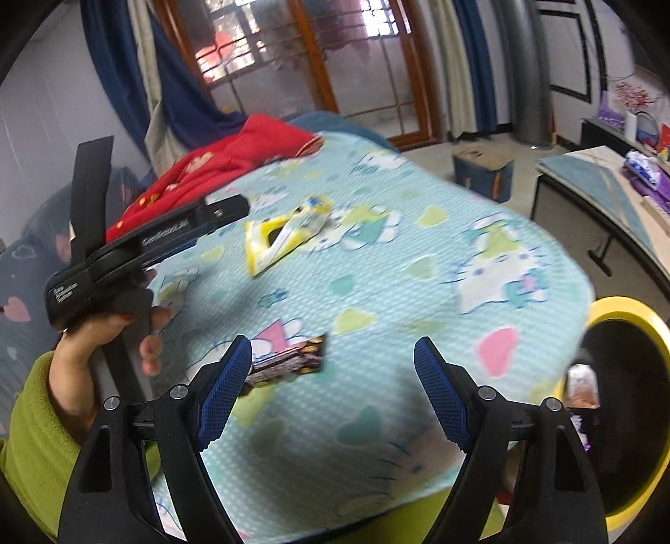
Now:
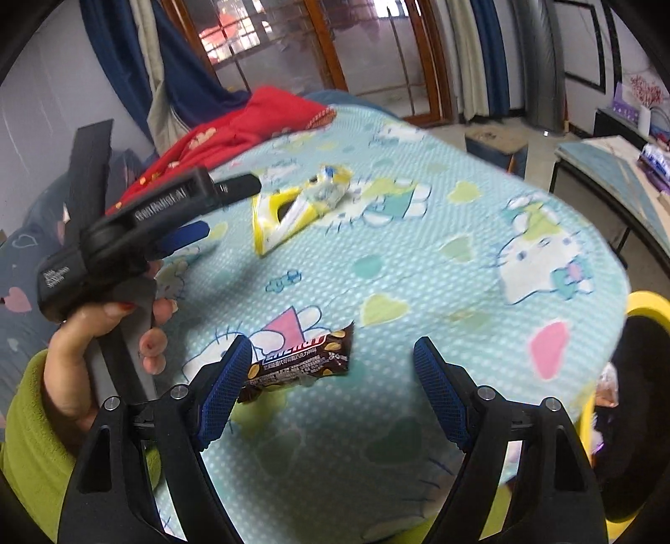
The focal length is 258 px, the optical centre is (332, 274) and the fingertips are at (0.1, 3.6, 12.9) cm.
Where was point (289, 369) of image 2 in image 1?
[275, 368]
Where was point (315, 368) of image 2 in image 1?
[296, 366]
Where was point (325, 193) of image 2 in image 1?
[308, 221]
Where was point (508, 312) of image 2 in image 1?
[460, 320]
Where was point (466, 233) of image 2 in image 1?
[430, 253]
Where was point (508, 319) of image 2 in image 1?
[459, 326]
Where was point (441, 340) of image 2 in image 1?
[399, 344]
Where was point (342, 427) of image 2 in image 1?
[317, 415]
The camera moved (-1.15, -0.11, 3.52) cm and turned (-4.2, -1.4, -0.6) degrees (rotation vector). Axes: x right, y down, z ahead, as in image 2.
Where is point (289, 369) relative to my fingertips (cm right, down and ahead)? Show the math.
In image 1: (275, 368)
Lens distortion: too large to triangulate
Estimated depth ~ 13.3 cm
Right of the camera ~ -2.4 cm
Down from the camera ~ 5.2 cm
Offset = (right, down, depth) - fingertips = (-2.4, 5.2, 13.3) - (0.1, 3.6, 12.9) = (-2.5, 1.6, 0.4) cm
Would the fingertips close on that exact spot? maybe
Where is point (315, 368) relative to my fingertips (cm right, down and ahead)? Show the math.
In image 1: (296, 366)
Lens distortion: small
Without the rotation = (296, 366) rotated by (4.2, 1.4, 0.6) degrees = (302, 345)
Parallax in y = 345 - 368 = -23 px
Pixels from centre = 345 - 274 = 71 px
Depth = (focal length * move down - pixels from centre * move ahead) / parallax = (258 * (-0.11) - 71 * 3.52) / (-23) = (-28.38 - 249.92) / (-23) = -278.3 / (-23) = 12.1 cm
Right of the camera ~ -0.9 cm
Down from the camera ~ 4.6 cm
Offset = (right, down, depth) - fingertips = (-0.9, 4.6, 12.1) - (0.1, 3.6, 12.9) = (-1.0, 1.0, -0.8) cm
Would the fingertips close on that exact spot? yes
